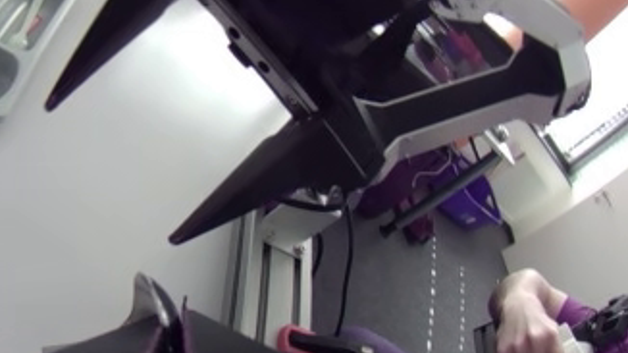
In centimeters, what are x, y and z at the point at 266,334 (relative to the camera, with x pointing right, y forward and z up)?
(-3.7, 37.0, -14.0)

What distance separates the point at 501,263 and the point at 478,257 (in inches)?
19.49

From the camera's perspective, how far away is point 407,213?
6.978 ft

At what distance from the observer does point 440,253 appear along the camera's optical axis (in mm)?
2519

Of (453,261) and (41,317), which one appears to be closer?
(41,317)

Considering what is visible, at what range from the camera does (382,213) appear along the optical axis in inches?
80.92

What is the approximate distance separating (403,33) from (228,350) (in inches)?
37.68

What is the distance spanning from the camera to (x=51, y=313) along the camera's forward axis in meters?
0.277

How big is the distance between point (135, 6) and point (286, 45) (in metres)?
0.064

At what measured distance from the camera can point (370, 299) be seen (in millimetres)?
1817

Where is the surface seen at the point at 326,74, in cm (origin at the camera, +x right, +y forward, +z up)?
(0.7, 18.9, 4.4)

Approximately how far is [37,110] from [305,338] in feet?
1.116

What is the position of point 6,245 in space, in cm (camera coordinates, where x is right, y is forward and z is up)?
(-23.7, 27.7, -5.4)

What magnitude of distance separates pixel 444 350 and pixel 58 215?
6.942 ft

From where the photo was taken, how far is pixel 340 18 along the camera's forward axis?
0.567ft

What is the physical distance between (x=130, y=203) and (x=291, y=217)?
15.7 cm

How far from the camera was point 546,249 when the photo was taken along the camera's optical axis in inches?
125.08

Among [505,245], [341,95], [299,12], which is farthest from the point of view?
[505,245]

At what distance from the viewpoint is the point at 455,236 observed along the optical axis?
281.3 cm

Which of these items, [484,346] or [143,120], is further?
[484,346]

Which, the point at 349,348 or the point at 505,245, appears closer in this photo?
the point at 349,348

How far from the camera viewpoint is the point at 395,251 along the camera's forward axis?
7.078 feet

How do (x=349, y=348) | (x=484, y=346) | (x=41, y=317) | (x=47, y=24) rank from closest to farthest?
(x=41, y=317) < (x=349, y=348) < (x=47, y=24) < (x=484, y=346)
